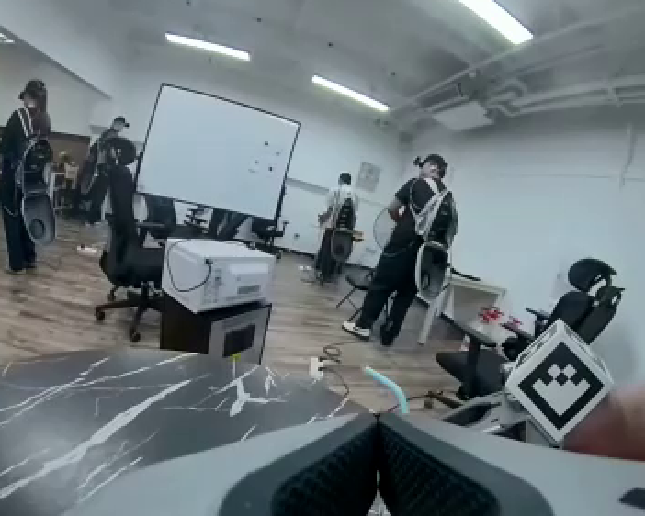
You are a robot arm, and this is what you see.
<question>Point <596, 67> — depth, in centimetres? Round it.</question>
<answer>169 centimetres</answer>
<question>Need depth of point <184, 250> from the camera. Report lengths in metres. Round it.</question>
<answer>1.13 metres</answer>
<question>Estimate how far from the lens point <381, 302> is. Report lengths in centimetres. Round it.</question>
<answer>241 centimetres</answer>
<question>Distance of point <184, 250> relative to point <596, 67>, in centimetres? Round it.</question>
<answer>388 centimetres</answer>
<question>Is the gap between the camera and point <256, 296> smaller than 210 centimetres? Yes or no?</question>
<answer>yes</answer>
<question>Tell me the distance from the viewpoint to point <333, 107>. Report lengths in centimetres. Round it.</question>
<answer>511 centimetres</answer>
